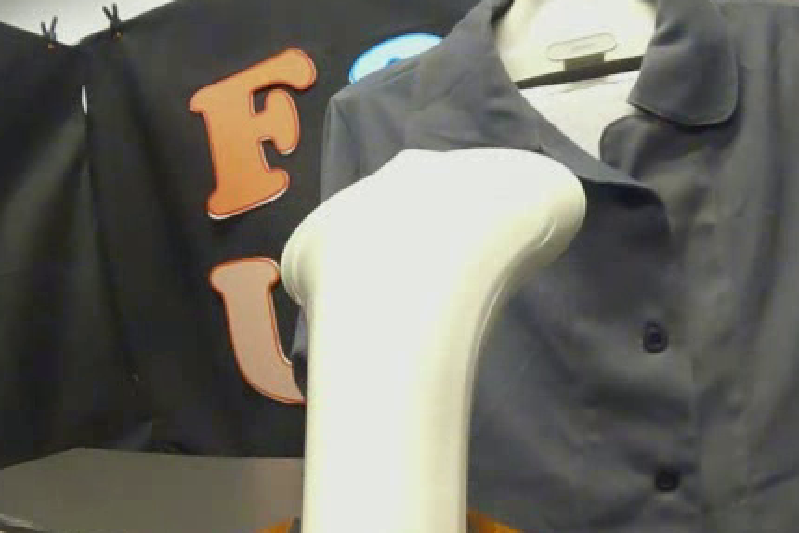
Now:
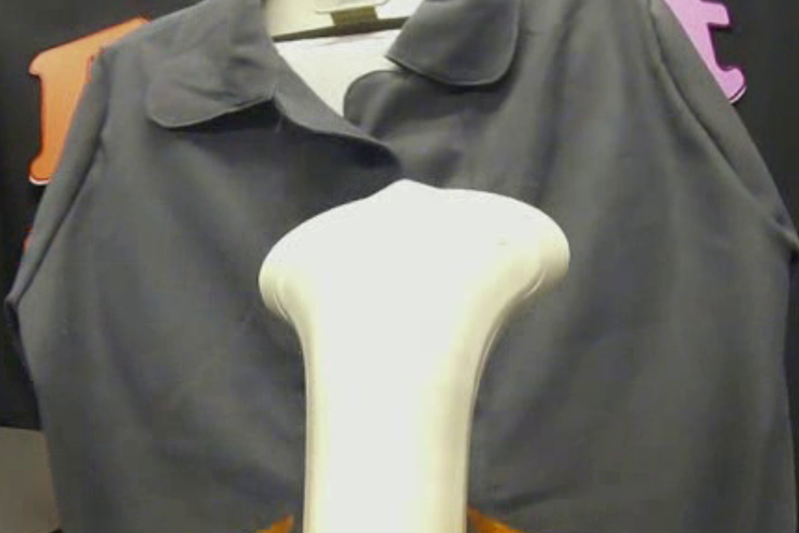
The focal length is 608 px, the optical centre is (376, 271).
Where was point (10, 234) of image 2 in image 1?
[191, 268]
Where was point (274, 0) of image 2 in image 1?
[502, 47]
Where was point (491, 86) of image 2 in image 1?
[724, 123]
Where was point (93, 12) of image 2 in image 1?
[243, 45]
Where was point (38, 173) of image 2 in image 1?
[217, 208]
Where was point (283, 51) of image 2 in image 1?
[530, 99]
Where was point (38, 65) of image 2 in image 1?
[197, 103]
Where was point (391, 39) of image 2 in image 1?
[628, 84]
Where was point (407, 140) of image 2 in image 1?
[661, 179]
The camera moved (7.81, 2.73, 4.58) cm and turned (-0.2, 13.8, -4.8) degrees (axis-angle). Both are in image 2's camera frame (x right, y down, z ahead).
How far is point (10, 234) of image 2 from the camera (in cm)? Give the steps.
Match in image 1: (191, 268)
Lens distortion: too large to triangulate
Depth ≈ 106.4 cm
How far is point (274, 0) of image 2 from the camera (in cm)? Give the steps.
Match in image 1: (502, 47)
Lens distortion: too large to triangulate
Depth ≈ 39.3 cm
